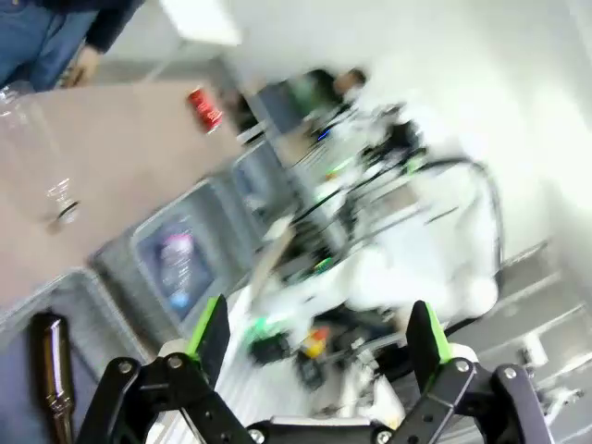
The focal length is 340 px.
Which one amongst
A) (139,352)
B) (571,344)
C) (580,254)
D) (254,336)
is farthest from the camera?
(580,254)

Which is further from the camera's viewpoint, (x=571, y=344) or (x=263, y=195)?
(x=571, y=344)

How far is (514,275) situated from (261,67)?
3.568 m

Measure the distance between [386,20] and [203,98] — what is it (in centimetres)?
271.4

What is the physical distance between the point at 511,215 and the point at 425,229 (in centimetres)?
190.7

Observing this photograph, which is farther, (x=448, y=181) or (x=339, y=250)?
(x=448, y=181)

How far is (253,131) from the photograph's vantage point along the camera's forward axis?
1.994 metres

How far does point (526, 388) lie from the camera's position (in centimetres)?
7.6

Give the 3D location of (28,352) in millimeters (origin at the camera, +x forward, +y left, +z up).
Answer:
(297, 330, -155)

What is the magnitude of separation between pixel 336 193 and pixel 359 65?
175.3cm

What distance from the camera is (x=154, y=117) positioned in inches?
28.40

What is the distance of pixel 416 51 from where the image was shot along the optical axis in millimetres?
2782

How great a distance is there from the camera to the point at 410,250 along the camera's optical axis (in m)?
2.039

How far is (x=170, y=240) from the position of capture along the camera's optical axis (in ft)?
1.933

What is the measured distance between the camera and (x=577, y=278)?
2.606m

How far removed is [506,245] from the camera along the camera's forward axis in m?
3.289

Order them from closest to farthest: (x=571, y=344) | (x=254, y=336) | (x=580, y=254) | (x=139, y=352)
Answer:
1. (x=139, y=352)
2. (x=254, y=336)
3. (x=571, y=344)
4. (x=580, y=254)

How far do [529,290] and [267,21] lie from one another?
386.1 centimetres

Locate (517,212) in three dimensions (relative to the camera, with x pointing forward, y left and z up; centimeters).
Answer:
(310.8, -241.4, 16.1)

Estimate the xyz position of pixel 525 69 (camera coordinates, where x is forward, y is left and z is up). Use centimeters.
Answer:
(244.2, -221.7, 151.6)

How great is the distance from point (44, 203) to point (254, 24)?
332.4cm

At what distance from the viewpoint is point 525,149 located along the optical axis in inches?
111.06

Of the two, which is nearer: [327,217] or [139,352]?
[139,352]
